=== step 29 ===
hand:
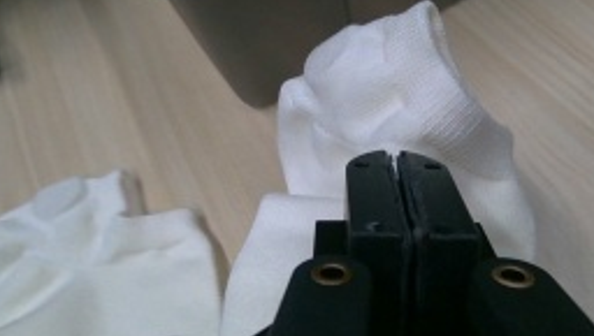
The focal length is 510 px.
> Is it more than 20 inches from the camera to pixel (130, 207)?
no
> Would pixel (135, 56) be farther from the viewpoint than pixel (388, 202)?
yes
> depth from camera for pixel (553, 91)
approx. 7.9 inches
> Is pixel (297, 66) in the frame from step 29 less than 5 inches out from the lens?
no
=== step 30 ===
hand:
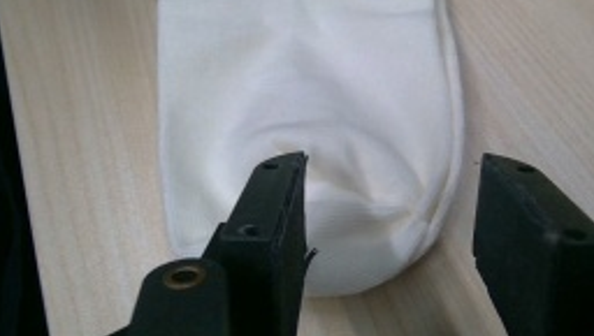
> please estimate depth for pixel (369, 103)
approx. 5.3 inches
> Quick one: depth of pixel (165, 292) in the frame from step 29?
approx. 7.6 inches
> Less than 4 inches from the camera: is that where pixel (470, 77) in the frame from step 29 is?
no
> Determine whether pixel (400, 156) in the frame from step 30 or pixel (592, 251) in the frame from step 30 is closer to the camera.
pixel (592, 251) in the frame from step 30
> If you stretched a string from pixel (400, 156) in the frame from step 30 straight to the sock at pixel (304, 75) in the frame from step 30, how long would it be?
approx. 1.5 inches
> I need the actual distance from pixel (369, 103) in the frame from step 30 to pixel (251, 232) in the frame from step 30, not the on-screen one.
approx. 2.9 inches
